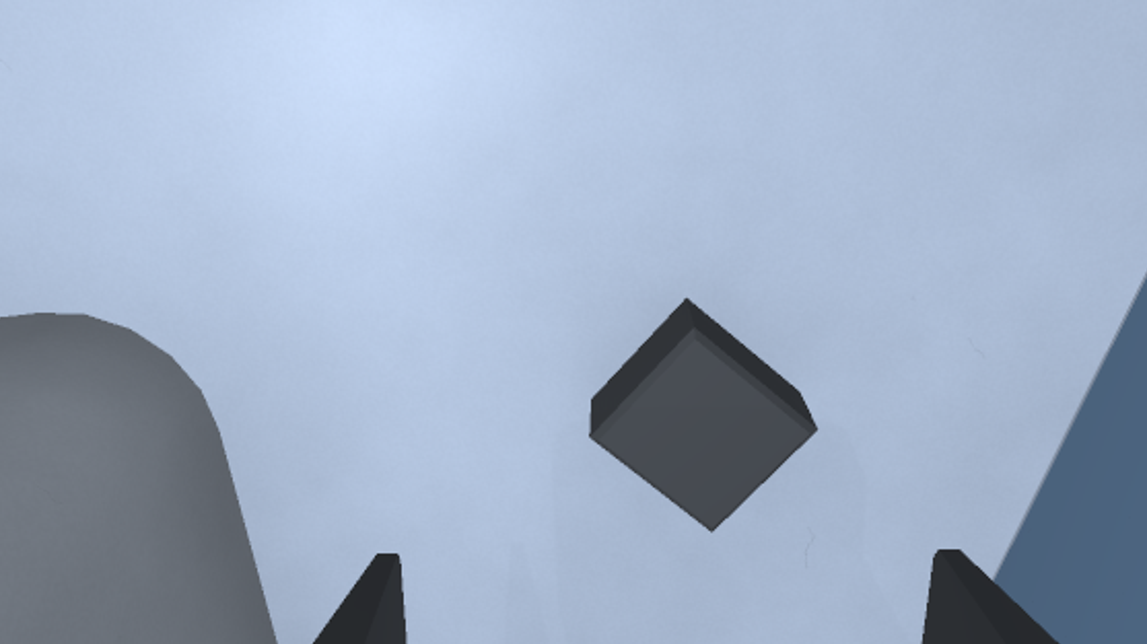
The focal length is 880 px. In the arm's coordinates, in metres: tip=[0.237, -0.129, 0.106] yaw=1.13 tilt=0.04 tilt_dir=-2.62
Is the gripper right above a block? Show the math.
Block: pixel (699, 416)
Spot straight below the gripper: (649, 411)
Error right in the picture ≈ 0.009 m
Error up in the picture ≈ -0.001 m
Picture right, in the arm's axes = (cos(yaw), sin(yaw)) = (cos(1.13), sin(1.13)) = (0.427, 0.904)
Picture up, in the arm's axes = (-sin(yaw), cos(yaw)) = (-0.904, 0.427)
Move = error right × picture right + error up × picture up = 0.009 × (0.427, 0.904) + (-0.001) × (-0.904, 0.427) = (0.005, 0.008) m
New position = tip + move = (0.237, -0.129) + (0.005, 0.008) = (0.242, -0.121) m
Distance to move = √(0.005² + 0.008²) = 0.009 m
Lined up (within 0.02 m)? 0.009 < 0.02, so yes
